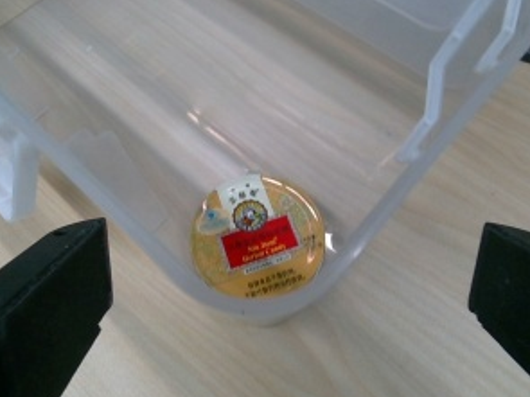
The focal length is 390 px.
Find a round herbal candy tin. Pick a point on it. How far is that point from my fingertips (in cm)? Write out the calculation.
Where the fingertips would meet: pixel (281, 234), depth ≈ 11.2 cm
Round herbal candy tin: pixel (257, 236), depth ≈ 20.3 cm
Ahead = object depth - fingertip depth = 20.3 - 11.2 = 9.1 cm
Right of the fingertips ≈ -0.5 cm
Down from the fingertips ≈ 0.7 cm
Distance = √(ahead² + right² + down²) = √(9.1² + (-0.5)² + 0.7²) = 9.1 cm
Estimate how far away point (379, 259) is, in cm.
22.0
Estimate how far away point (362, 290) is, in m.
0.214
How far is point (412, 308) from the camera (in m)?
0.210
